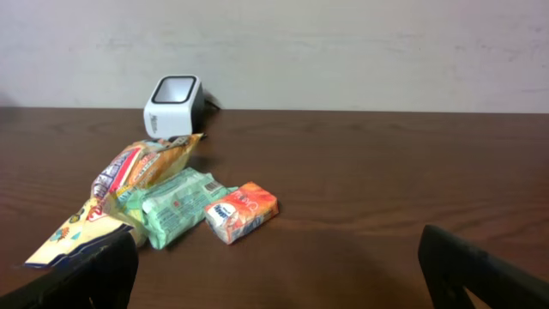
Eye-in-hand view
<question>Kindly provide the distance between the point at (129, 202) and the point at (490, 91). Use millimeters.</question>
<answer>roughly 670 millimetres</answer>
<question>what is distance between the scanner at pixel (174, 105) and the point at (398, 246)
Use millimeters.</question>
<answer>roughly 407 millimetres</answer>
<question>From where the camera stands, is the scanner at pixel (174, 105) or the point at (398, 246) closer?</question>
<answer>the point at (398, 246)</answer>
<question>Where along the depth axis is the point at (87, 244), counting from the camera (millimeters)?</question>
<answer>roughly 252 millimetres</answer>
<question>What depth does the camera see the point at (382, 128) at (millimeters)?</question>
<answer>roughly 520 millimetres</answer>
<question>Looking at this photo, would you say the point at (129, 202) is nearer to the camera than the point at (285, 108)? (yes/no)</question>
<answer>yes</answer>
<question>distance between the point at (382, 128) and the point at (87, 244) (millimeters)?</question>
<answer>roughly 479 millimetres</answer>
<question>Tell me the distance from the camera to the point at (490, 91). Use millimeters.</question>
<answer>roughly 554 millimetres</answer>
